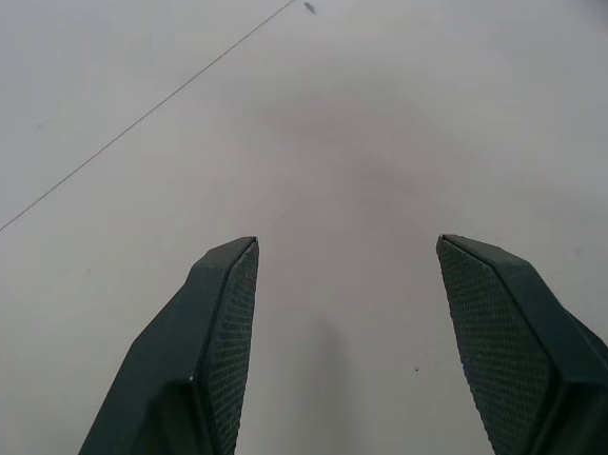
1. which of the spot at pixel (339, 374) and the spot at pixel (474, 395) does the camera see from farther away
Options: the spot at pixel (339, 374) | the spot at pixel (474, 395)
the spot at pixel (339, 374)
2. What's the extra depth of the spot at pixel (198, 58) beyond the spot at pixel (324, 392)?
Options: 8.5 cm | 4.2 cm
8.5 cm
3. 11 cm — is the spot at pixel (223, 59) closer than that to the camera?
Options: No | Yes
No
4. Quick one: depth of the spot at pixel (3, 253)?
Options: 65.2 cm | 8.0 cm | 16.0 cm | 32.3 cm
16.0 cm
